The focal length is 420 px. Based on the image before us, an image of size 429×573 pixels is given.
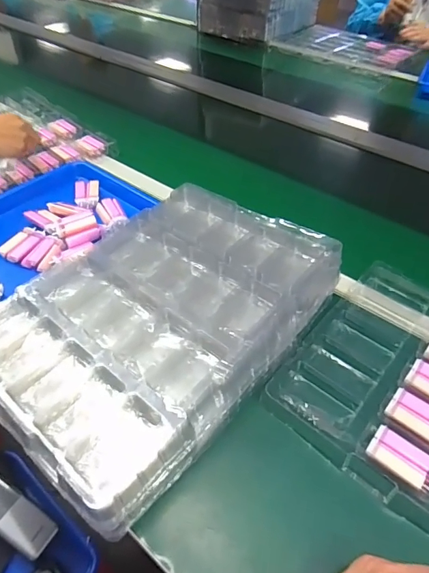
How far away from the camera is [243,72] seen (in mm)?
1620

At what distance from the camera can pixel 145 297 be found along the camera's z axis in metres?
0.536

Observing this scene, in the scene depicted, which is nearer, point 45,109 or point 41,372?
point 41,372

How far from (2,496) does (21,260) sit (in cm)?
33.8

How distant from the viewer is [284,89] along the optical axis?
180.4cm

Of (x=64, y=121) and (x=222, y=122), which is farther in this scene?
(x=222, y=122)

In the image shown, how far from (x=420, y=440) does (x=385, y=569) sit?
164mm

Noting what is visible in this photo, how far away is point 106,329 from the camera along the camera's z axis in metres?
0.505

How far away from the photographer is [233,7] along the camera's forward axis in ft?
4.719

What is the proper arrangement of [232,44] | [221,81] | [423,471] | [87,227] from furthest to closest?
[221,81] > [232,44] > [87,227] > [423,471]

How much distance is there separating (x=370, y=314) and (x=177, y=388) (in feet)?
0.951

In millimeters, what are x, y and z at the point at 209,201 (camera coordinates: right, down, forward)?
(-9, -133, 657)

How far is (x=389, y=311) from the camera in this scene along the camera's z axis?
58.0 cm

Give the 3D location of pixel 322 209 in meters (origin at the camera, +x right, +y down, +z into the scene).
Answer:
(0.278, -0.199, 1.085)

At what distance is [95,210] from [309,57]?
1065mm

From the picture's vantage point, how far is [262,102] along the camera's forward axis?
1.658 m

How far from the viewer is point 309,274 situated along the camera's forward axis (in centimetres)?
53.3

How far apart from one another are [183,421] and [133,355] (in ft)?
0.378

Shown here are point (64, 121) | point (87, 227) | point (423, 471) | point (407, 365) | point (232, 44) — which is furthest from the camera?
point (232, 44)

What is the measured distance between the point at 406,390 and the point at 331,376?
8.4 cm

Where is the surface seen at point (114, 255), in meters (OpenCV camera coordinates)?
(-0.141, -0.045, 0.596)

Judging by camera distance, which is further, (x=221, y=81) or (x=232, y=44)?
(x=221, y=81)

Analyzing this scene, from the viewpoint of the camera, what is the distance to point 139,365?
475 mm
